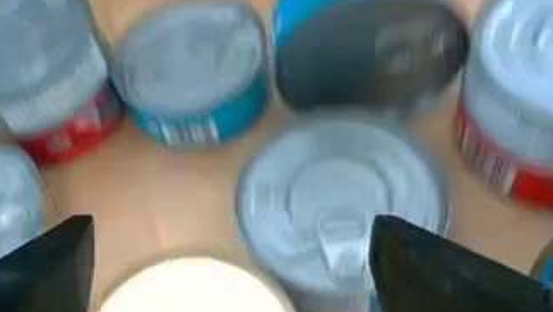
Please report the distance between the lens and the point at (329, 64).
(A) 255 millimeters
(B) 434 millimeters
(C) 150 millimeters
(A)
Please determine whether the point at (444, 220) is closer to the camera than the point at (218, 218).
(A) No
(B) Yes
(B)
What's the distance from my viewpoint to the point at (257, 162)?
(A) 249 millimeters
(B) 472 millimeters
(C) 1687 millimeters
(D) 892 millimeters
(A)
